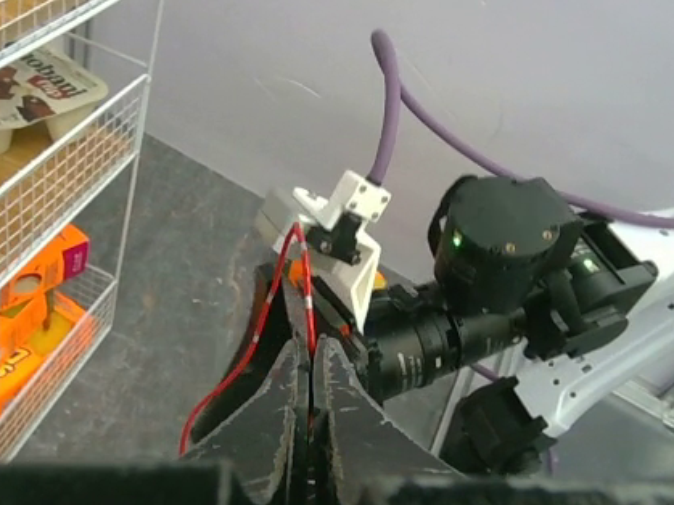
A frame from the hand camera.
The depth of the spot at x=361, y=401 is ten centimetres.
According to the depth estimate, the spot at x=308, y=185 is ninety-five centimetres from the camera.
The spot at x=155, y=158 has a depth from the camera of ninety-two centimetres.
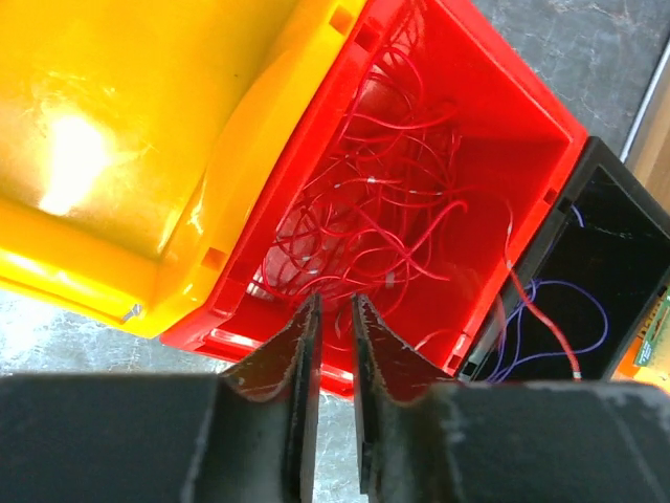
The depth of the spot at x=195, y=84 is nineteen centimetres.
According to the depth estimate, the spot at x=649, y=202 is twenty-one centimetres from the camera.
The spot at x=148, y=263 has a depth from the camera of nineteen centimetres.
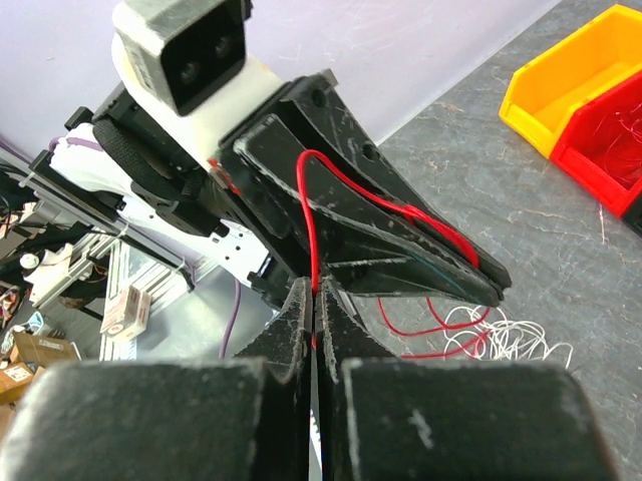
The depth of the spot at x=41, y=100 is fifty-nine centimetres.
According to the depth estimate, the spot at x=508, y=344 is forty-three centimetres from the camera.
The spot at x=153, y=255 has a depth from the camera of eighty-one centimetres.
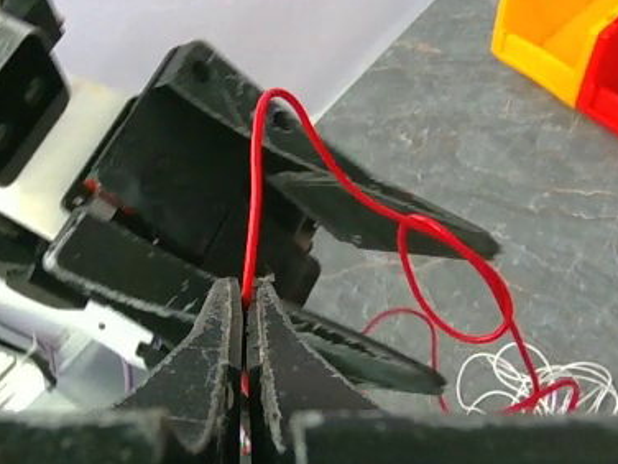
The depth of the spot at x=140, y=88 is seventy-four centimetres.
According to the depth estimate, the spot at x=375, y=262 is sixty-three centimetres from the camera.
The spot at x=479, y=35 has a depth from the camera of seventy centimetres.
